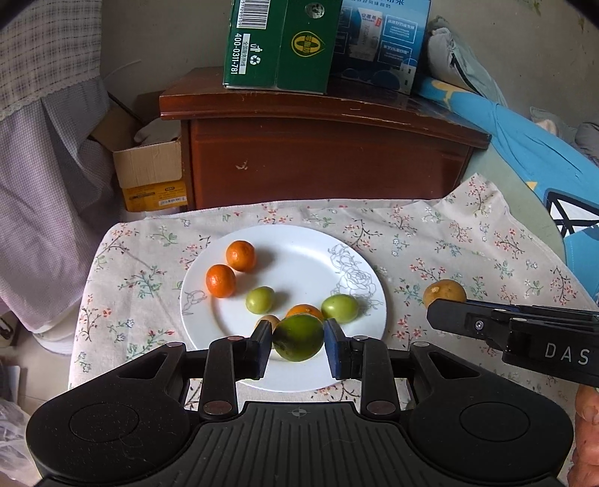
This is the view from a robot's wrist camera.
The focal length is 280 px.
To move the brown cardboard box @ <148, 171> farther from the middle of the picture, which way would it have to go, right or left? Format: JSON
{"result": "left"}

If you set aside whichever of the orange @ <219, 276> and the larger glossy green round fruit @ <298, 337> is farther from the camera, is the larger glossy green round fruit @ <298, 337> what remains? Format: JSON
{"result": "yes"}

